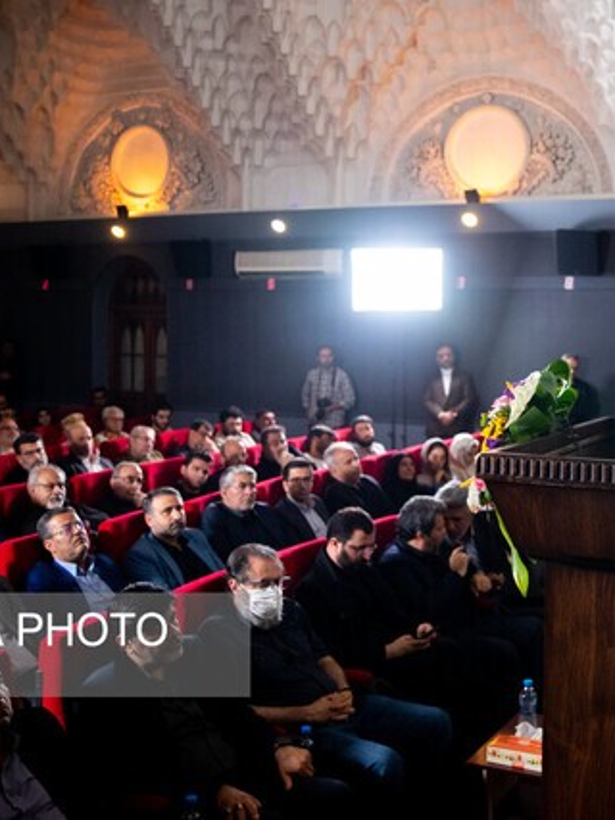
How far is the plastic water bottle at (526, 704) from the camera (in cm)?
413.7
